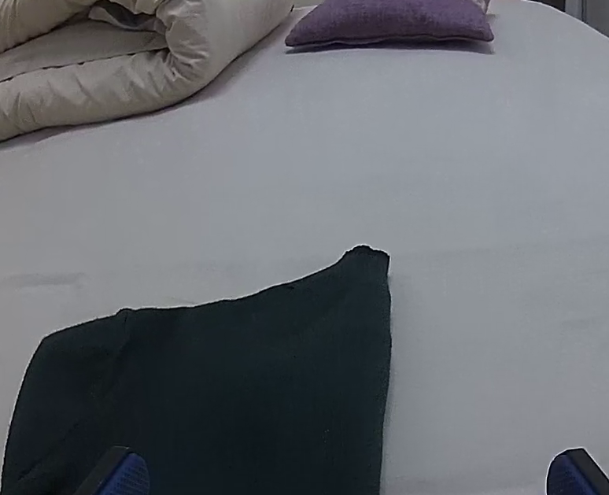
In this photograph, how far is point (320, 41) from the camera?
104.3cm

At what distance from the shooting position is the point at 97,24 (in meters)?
0.940

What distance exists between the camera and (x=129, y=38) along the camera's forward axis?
3.072 ft

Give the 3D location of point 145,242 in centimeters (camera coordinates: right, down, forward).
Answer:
(-17.8, -0.9, 53.1)

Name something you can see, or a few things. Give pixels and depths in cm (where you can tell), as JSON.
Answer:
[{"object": "purple cushion", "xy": [400, 12], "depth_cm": 97.1}, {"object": "bed", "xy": [596, 281]}]

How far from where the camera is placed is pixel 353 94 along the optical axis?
75.1cm

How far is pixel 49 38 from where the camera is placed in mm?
942

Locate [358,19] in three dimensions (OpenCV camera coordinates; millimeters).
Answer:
(106, -510, 997)

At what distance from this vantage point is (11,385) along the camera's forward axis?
40.1cm

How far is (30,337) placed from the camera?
1.459 feet

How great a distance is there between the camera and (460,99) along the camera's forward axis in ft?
2.251
